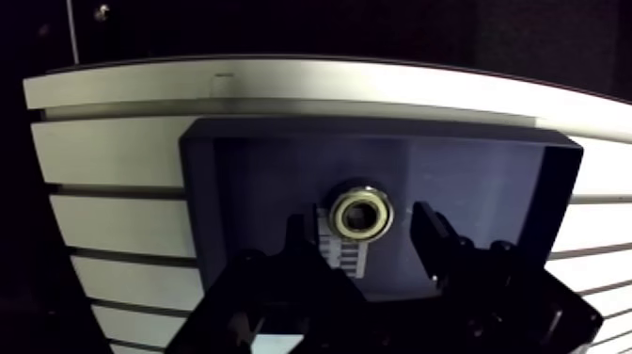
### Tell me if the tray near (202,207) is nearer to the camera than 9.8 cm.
No.

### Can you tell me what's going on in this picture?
A dark gripper reaches into a bluish box that holds a shiny ring-shaped object and a pale slotted piece, all on a light slatted surface.

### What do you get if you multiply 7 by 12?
Multiplying 7 by 12 gives 84.

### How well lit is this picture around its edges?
The edges are quite dark, especially along the top and left, while the middle is lit better.

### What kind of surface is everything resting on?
A pale, slatted surface

